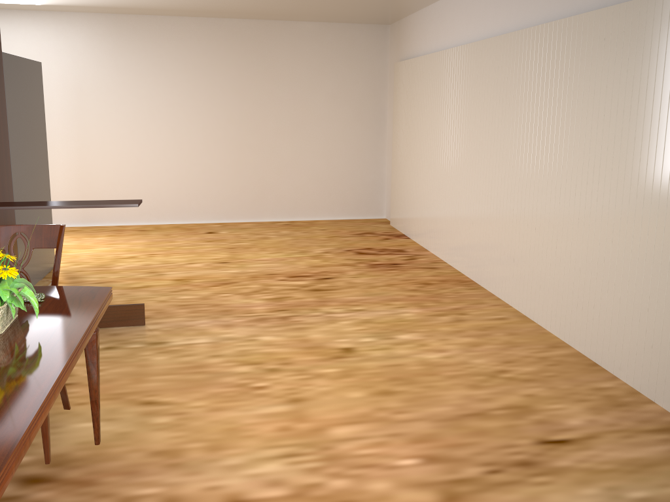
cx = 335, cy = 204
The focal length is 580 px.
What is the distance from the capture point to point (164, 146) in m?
6.93

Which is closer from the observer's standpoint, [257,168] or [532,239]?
[532,239]

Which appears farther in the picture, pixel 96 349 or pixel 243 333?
pixel 243 333

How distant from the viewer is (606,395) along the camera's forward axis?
2.87 metres

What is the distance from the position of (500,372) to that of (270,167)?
4.65 m

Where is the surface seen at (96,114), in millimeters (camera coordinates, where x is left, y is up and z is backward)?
(2772, 1048, -6724)

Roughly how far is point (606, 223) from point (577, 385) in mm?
875

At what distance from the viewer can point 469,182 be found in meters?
4.85

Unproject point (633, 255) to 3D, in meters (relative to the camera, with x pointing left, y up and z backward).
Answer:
(-1.52, -0.26, -2.93)

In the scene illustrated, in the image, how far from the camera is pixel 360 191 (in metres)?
7.49

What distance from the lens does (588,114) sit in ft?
10.7

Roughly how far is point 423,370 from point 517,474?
93cm

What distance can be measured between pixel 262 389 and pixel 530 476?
1309 millimetres

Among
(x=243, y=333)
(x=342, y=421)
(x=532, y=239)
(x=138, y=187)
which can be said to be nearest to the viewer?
(x=342, y=421)

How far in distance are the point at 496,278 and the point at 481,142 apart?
42.4 inches

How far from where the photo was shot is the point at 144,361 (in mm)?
3211

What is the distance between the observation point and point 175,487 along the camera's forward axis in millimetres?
2143

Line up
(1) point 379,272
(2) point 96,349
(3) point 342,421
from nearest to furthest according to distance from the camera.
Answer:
1. (2) point 96,349
2. (3) point 342,421
3. (1) point 379,272

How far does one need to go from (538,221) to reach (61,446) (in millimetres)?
2984

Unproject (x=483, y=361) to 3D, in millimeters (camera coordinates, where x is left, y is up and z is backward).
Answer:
(-833, -883, -3250)

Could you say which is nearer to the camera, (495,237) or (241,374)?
(241,374)

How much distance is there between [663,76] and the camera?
107 inches

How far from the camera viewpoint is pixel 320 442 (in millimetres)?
2444
